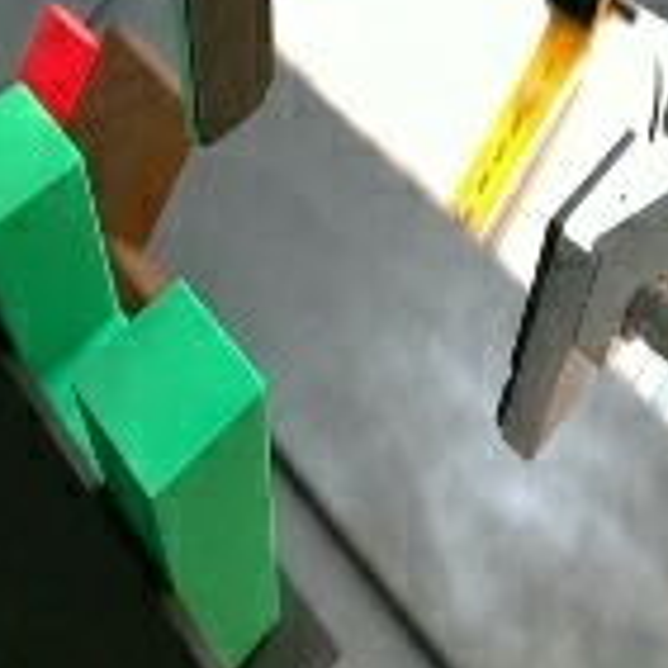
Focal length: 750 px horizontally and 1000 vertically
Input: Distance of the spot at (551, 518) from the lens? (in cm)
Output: approximately 41.5 centimetres
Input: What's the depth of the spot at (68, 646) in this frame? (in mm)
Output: approximately 174 millimetres
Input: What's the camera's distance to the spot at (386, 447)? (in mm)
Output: approximately 428 millimetres
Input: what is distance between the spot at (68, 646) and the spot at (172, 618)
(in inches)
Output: approximately 1.3 inches
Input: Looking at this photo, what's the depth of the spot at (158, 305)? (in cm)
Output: approximately 16.4 centimetres
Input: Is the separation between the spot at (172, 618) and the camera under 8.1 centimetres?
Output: nope
